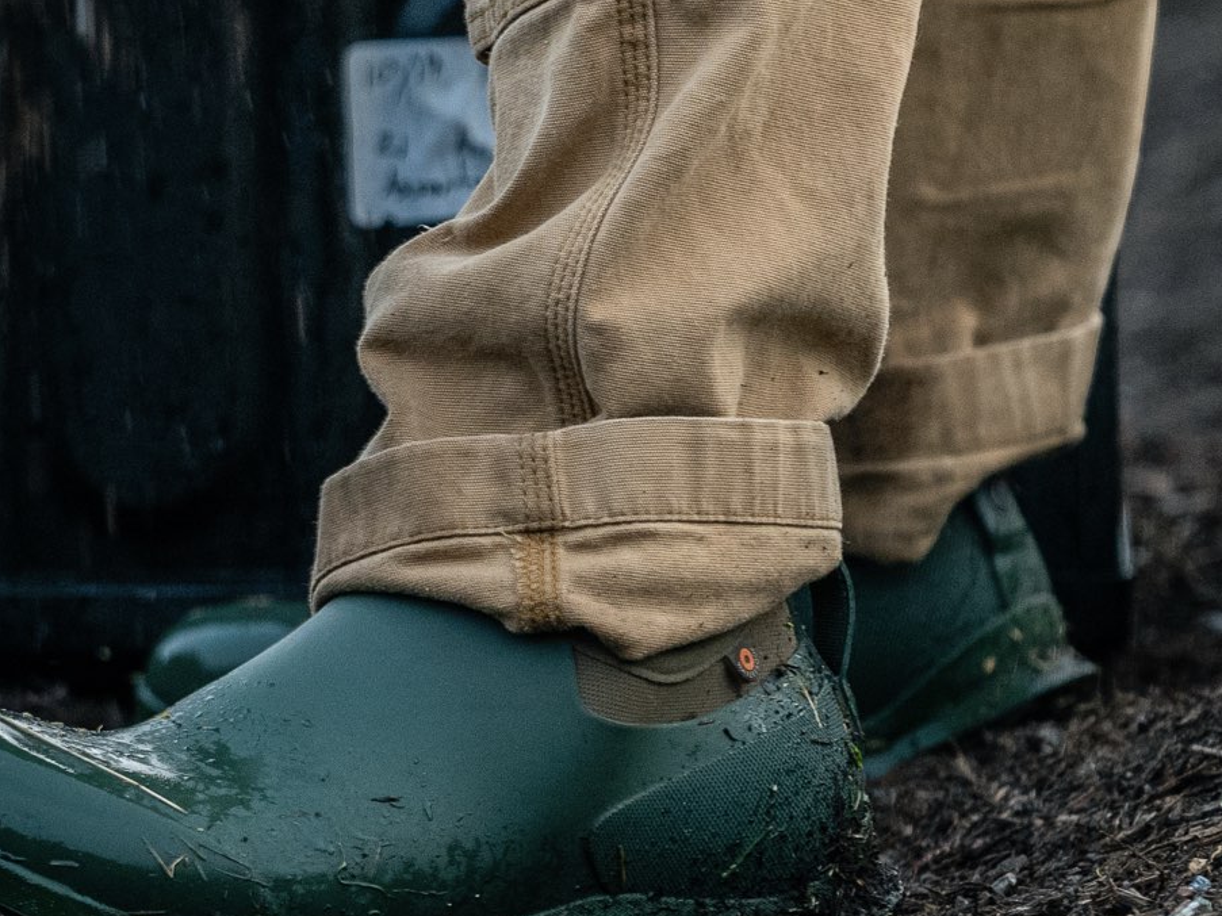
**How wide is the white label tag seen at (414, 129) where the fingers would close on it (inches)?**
Best guess: 2.7 in.

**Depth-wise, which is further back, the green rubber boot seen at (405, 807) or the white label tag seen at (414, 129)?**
The white label tag is further.

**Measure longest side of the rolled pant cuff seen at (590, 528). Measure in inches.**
Roughly 5.7 in.

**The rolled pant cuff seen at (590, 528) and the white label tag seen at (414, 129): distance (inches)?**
It's about 13.2 in.

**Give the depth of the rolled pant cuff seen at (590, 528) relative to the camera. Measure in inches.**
It's roughly 36.7 in from the lens.

